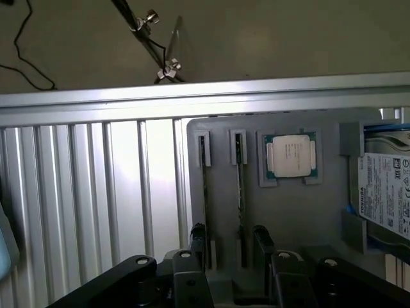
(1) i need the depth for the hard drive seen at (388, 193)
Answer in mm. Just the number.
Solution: 201
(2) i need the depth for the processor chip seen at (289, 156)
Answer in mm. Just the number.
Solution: 252
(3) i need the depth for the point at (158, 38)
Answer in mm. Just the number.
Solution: 1152
